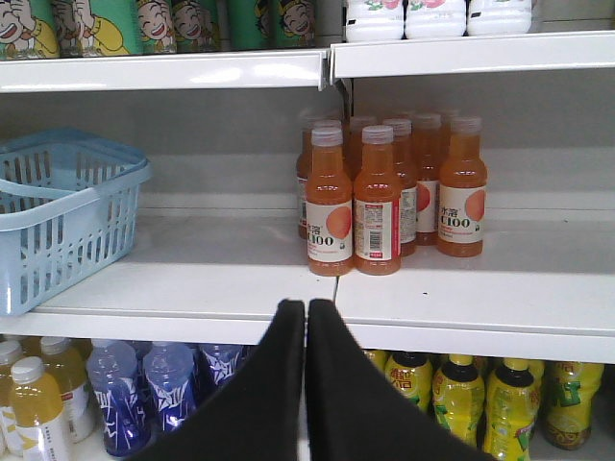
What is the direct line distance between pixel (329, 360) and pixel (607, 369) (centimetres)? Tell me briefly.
About 82.4 centimetres.
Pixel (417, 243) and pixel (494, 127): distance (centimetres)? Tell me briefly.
Around 23.9 centimetres.
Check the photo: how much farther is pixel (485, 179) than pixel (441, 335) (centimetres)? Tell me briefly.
Roughly 12.9 centimetres farther from the camera.
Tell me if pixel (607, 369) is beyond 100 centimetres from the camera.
No.
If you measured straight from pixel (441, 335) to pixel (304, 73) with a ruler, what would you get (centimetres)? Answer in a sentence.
I get 31.5 centimetres.
